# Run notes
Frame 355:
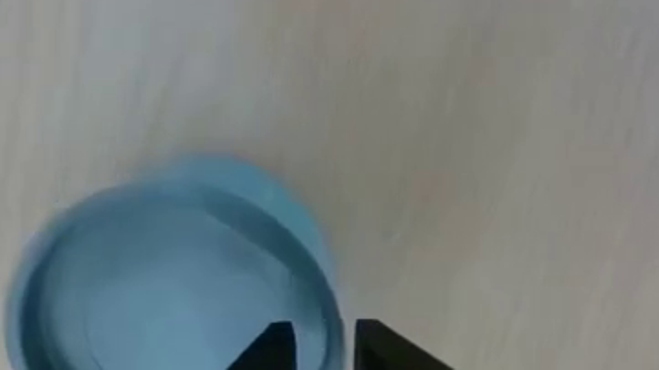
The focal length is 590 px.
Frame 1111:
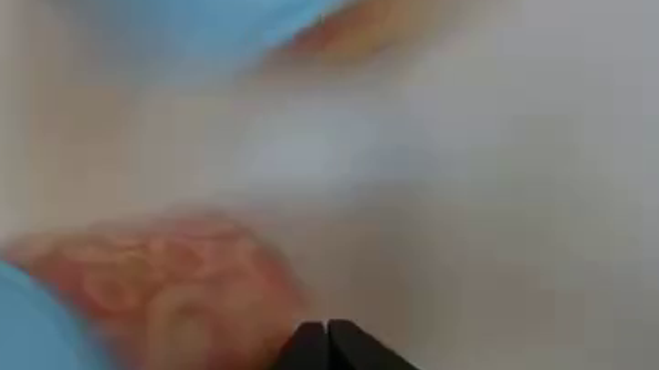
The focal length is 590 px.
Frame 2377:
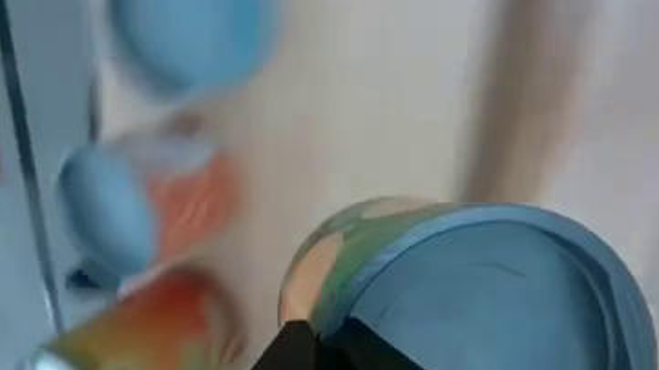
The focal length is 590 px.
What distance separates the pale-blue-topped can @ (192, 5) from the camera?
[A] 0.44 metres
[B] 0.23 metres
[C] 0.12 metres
[B]

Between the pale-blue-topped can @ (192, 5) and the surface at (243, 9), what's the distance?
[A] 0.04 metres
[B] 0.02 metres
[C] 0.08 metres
[B]

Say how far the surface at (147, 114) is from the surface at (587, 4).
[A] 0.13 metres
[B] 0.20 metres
[B]

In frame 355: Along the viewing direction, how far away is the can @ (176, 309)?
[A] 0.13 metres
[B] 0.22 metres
[A]

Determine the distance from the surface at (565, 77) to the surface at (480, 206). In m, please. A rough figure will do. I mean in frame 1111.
0.03 metres

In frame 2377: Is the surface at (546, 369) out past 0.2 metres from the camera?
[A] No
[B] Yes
[A]

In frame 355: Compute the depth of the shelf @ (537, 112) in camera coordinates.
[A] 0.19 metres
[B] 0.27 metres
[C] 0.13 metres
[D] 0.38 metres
[C]

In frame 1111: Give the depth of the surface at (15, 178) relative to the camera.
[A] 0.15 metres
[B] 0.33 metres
[A]

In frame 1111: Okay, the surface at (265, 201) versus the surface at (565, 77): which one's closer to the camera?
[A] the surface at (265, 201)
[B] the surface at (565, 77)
[B]

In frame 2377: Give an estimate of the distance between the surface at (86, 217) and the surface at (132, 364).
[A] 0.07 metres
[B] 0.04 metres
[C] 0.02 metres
[A]

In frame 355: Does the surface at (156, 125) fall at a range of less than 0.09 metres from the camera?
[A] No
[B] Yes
[A]

